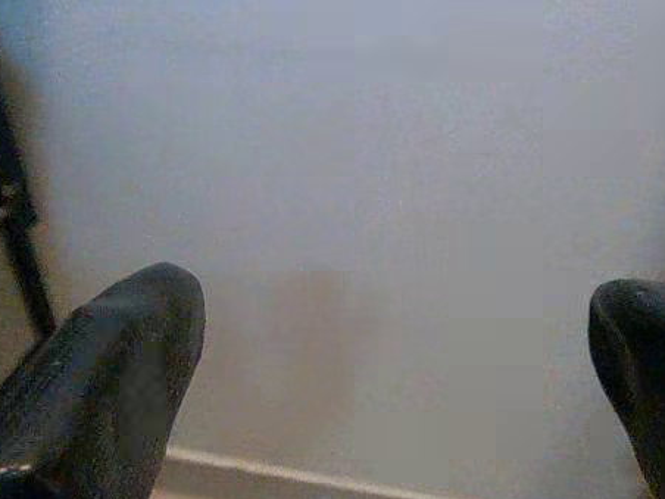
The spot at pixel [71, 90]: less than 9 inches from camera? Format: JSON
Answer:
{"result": false}
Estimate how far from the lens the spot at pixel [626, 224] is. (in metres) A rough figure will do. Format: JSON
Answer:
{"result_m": 0.54}
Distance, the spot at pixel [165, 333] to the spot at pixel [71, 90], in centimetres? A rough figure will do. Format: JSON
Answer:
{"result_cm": 56}
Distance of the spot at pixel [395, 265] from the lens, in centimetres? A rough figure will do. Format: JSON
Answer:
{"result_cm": 61}
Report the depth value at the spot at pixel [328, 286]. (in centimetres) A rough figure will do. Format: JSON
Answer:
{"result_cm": 64}
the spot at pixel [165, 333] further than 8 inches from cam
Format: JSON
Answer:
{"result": false}
